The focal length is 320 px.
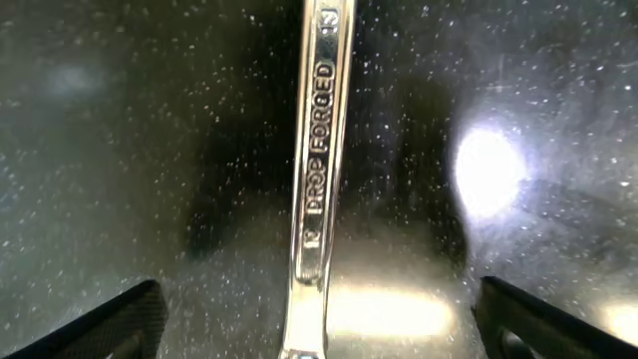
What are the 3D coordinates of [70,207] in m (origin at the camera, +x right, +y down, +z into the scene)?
(-0.078, 0.009, 0.103)

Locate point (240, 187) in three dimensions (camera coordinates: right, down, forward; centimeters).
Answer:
(-2.1, 0.2, 9.6)

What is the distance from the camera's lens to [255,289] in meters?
0.109

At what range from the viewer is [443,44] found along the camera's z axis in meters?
0.082

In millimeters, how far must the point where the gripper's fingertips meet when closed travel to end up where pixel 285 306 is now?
19

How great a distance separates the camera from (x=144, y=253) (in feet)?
0.350

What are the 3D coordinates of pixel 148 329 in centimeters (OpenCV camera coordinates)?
(-4.7, 4.3, 9.2)

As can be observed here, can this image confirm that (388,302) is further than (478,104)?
Yes

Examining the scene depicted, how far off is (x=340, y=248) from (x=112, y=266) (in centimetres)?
7.8

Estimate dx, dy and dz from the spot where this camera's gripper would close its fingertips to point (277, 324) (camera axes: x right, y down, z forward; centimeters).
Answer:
(-1.2, 1.5, 1.8)

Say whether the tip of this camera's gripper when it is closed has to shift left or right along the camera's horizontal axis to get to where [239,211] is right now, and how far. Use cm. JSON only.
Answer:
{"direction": "left", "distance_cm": 2.2}

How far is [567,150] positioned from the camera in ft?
0.291

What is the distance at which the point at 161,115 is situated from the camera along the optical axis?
90mm

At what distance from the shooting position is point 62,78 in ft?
0.296

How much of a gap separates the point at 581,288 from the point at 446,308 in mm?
43

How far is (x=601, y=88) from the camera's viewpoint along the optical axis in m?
0.084

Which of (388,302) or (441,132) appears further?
(388,302)

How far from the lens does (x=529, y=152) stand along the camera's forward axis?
8.9cm

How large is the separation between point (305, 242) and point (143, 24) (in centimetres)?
7.4

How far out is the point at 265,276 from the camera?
0.107 metres

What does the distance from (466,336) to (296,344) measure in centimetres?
6.0

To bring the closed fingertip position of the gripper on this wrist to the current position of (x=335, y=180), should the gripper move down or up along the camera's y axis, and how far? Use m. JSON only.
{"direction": "up", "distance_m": 0.036}

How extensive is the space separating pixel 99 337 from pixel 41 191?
0.056 meters

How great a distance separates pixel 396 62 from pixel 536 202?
59mm
